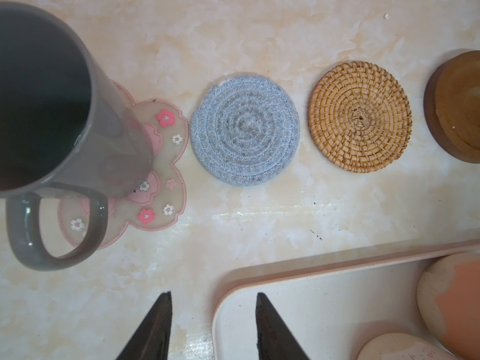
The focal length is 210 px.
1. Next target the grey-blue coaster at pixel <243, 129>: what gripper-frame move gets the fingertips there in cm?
right by 2.9, up by 4.0, forward by 14.4
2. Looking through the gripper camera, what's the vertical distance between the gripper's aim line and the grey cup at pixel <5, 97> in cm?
up by 7.5
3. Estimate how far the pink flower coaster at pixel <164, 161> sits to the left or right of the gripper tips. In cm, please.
left by 4.9
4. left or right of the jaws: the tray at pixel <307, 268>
right
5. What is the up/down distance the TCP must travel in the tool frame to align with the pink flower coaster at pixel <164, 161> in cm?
up by 1.3
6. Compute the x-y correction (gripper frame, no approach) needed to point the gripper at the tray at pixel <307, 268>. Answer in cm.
right by 9.0, down by 7.2
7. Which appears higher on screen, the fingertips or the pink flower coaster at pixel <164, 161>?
the pink flower coaster at pixel <164, 161>
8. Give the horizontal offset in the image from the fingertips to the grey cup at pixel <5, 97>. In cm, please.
left by 12.3
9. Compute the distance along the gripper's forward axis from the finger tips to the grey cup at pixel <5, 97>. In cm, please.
6.9
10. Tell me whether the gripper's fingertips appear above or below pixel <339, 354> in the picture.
above
